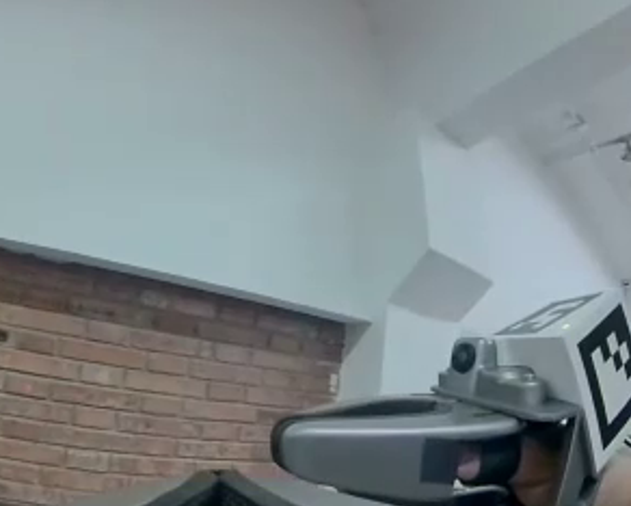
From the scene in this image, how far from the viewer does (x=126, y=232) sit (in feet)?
2.310

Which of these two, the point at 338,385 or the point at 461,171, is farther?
the point at 461,171

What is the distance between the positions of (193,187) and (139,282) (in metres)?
0.310

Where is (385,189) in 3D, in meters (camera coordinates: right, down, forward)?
(0.253, -0.228, 1.217)

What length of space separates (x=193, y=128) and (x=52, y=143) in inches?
15.62

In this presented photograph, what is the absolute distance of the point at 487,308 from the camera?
1.469m

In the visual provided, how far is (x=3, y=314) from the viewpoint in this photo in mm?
570

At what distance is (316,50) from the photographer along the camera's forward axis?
1.341 m

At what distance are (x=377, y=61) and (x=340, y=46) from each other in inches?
9.06

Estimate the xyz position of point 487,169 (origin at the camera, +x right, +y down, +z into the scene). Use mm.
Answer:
(793, -385, 1519)

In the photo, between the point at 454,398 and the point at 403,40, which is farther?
the point at 403,40

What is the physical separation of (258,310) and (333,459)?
0.908 metres

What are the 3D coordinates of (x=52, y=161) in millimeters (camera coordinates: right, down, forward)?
(-629, -260, 635)

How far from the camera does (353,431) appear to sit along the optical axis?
0.433 ft

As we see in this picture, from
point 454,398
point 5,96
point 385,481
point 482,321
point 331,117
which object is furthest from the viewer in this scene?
point 482,321

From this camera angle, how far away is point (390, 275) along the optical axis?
109.5 centimetres

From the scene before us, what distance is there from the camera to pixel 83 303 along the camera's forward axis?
706 mm

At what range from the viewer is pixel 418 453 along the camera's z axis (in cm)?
12.6

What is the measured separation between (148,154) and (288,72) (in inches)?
26.60

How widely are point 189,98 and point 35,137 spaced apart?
0.463m

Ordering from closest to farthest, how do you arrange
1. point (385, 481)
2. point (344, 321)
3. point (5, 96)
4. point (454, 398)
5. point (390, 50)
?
point (385, 481), point (454, 398), point (5, 96), point (344, 321), point (390, 50)

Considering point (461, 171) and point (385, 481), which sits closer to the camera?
point (385, 481)

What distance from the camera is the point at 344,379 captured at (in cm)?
111.8
